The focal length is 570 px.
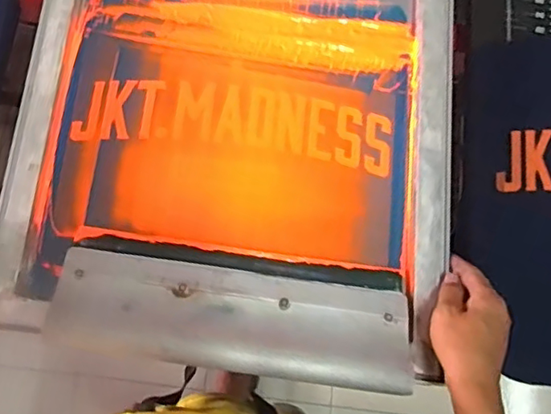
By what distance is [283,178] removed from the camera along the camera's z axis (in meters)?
0.626

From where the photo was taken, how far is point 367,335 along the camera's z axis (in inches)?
22.42

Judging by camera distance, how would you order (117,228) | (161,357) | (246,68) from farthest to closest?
(246,68), (117,228), (161,357)

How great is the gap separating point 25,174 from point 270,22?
0.328 metres

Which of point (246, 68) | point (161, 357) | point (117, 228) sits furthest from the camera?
point (246, 68)

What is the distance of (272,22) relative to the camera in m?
0.669

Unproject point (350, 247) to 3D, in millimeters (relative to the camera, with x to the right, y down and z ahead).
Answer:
(76, 41, 619)

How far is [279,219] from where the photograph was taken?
0.615m

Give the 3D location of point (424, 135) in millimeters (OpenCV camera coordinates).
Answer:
(156, -78, 631)

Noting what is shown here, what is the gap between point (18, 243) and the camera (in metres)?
0.562

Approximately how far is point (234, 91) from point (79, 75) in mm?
177

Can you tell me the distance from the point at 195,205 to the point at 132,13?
24.6 cm

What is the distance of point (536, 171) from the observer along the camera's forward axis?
666mm

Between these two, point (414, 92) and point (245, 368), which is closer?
point (245, 368)

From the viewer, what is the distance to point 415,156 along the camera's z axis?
25.09 inches

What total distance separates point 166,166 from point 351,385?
0.945ft

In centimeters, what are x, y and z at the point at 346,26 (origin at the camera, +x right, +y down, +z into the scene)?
(8.1, -21.2, 67.4)

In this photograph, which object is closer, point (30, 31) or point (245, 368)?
point (245, 368)

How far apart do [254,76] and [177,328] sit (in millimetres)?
295

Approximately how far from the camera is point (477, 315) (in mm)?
541

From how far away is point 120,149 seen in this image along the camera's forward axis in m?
0.617

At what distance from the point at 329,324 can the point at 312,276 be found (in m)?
0.054

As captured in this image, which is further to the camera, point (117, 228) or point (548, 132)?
point (548, 132)
